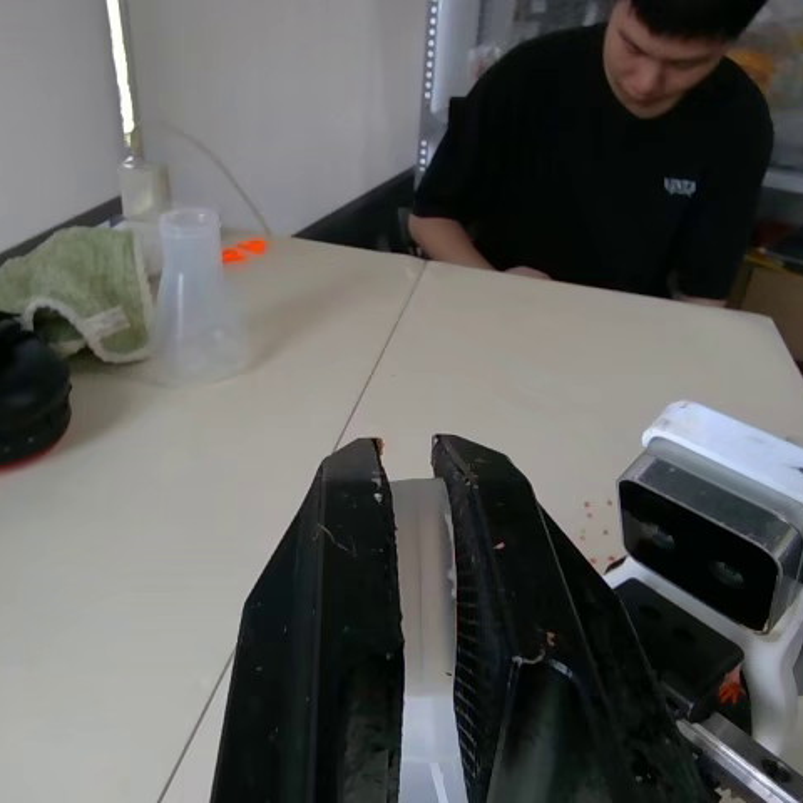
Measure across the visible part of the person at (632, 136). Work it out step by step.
Actual span ≈ 47.1 cm
Opposite edges: (450, 108), (770, 158)
Apparent span = √((770 − 450)² + (158 − 108)²) = 324 px
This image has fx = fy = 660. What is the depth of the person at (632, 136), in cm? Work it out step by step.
Distance = focal length × actual span ÷ apparent span = 660 × 47.1 ÷ 324 = 95.9 cm
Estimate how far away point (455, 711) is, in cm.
7.3
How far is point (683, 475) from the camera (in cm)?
15.6
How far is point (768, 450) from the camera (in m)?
0.149
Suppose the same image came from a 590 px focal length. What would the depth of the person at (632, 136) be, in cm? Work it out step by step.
Distance = focal length × actual span ÷ apparent span = 590 × 47.1 ÷ 324 = 85.8 cm
